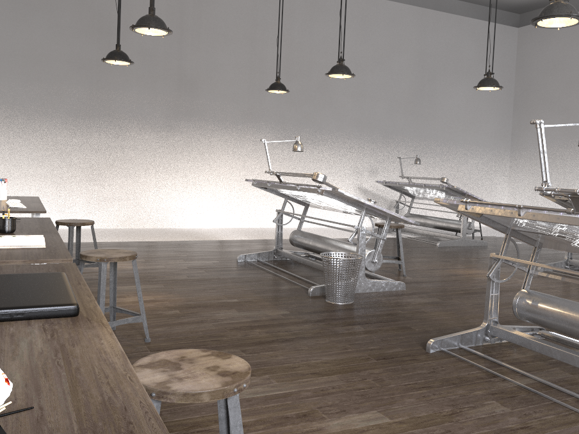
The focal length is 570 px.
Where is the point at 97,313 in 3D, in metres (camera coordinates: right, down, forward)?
(-0.48, 0.24, 1.45)

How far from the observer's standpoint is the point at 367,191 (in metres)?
10.9

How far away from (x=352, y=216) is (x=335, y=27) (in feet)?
11.5

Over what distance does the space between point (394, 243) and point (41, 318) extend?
7.48 m

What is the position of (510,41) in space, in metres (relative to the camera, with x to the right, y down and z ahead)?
(4.79, -3.81, 12.09)

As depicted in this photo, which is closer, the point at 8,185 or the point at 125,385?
the point at 125,385

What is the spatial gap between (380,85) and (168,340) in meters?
8.42

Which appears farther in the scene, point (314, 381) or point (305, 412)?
point (314, 381)

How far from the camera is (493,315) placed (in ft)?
11.8

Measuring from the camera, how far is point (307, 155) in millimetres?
10240

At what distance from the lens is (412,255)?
7335 mm

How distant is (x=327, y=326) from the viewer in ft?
12.6

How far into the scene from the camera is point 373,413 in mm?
2498

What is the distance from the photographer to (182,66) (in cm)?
912

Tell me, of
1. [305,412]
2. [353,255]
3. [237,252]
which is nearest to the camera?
[305,412]

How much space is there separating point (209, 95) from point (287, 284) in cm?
511

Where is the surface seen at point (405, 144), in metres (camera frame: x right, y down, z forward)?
(2.29, -1.44, 11.15)

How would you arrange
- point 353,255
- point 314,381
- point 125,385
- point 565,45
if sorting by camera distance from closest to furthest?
1. point 125,385
2. point 314,381
3. point 353,255
4. point 565,45

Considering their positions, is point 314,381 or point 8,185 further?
point 8,185

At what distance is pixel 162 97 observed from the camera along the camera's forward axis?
9.03m

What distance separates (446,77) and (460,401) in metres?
9.82

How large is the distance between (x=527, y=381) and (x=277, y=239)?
3831mm

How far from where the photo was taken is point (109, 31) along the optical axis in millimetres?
8587
